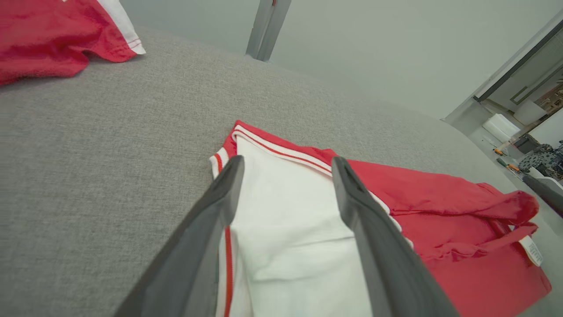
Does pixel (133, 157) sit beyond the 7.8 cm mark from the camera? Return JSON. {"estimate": true}
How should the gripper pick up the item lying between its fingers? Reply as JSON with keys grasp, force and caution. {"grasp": "pinch a fold or edge of the fabric", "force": "light but firm enough to stop it slipping", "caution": "lift slowly so it doesn't snag or drag"}
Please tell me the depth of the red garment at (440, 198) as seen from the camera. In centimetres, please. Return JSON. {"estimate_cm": 25}
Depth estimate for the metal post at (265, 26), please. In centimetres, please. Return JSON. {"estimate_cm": 61}
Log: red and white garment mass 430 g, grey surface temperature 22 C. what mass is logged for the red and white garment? The red and white garment's mass is logged as 430 g.
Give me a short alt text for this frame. Wrist-camera view of a two-fingered gripper above a red and white garment on a grey surface, with more red fabric at the upper left.
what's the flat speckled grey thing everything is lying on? It's a grey work surface, like a tabletop.
